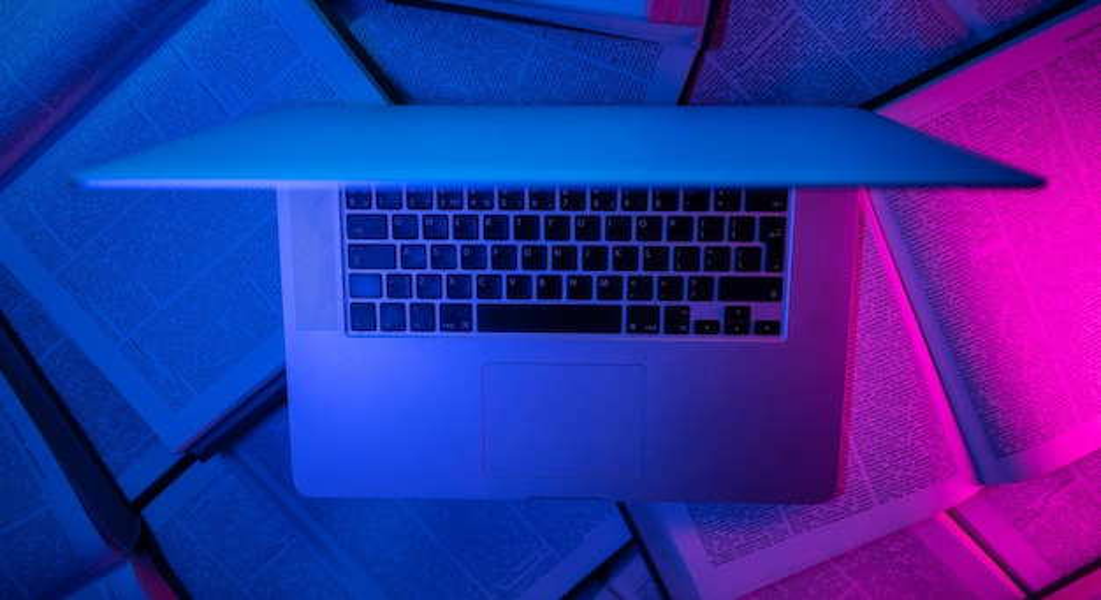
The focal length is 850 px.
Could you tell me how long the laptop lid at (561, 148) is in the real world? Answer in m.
It's about 0.382 m long.

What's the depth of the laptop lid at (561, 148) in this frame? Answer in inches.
The depth is 13.7 in.

